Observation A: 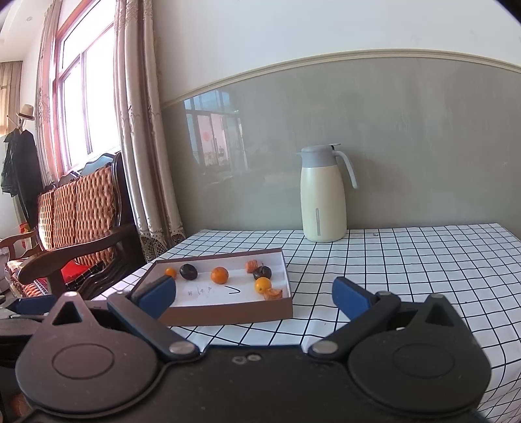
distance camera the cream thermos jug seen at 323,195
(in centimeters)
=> about 63cm
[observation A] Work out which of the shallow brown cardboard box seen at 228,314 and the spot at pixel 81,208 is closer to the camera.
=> the shallow brown cardboard box seen at 228,314
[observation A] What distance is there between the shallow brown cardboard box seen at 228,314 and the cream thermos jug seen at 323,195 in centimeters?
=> about 40cm
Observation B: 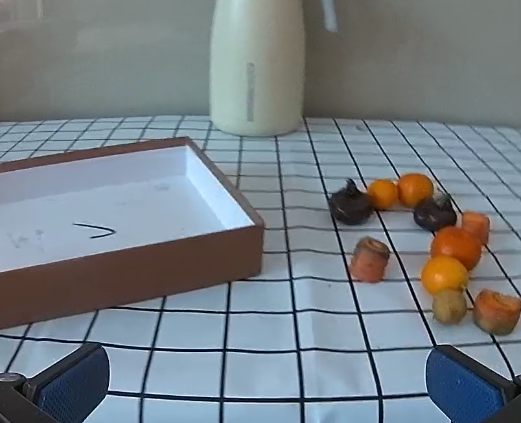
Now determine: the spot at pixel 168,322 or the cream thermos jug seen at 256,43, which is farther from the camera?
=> the cream thermos jug seen at 256,43
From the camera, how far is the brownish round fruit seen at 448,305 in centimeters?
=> about 32cm
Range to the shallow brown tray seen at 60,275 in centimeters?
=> about 31cm
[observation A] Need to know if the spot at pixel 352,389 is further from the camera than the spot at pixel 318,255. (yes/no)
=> no
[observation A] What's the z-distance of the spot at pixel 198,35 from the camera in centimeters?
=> about 74cm
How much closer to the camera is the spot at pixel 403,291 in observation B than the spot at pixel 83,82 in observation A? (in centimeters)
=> 84cm
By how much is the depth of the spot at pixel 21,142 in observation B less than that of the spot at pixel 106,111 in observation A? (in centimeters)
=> 54cm
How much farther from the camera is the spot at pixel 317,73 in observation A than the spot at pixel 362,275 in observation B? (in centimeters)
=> 27cm
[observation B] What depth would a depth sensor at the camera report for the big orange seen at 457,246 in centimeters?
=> about 36cm
